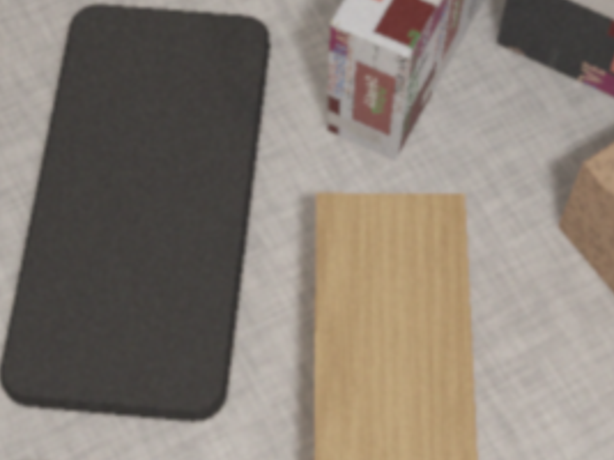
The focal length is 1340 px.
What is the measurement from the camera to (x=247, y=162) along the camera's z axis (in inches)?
18.64

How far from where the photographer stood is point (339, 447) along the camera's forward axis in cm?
40.3

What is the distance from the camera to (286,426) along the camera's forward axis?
1.447 ft

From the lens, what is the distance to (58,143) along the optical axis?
477 millimetres

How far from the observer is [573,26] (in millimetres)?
469

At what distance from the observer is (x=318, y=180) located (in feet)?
1.573

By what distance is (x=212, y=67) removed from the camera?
0.490 meters

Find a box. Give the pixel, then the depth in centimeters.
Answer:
[412,3], 42.6 centimeters
